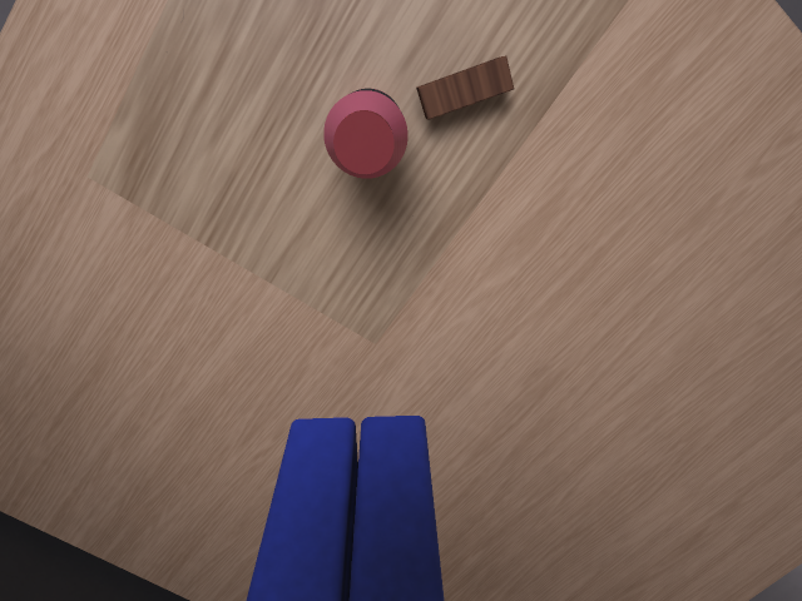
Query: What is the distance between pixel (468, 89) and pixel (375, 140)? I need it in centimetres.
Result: 11.6
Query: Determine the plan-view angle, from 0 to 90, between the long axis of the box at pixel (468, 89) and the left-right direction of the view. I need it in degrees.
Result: 19
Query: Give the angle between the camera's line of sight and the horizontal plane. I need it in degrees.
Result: 67
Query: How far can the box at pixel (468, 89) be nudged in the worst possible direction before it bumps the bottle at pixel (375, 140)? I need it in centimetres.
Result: 1.5
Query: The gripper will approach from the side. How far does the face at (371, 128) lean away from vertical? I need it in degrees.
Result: 90
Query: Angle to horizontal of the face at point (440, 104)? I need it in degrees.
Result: 0
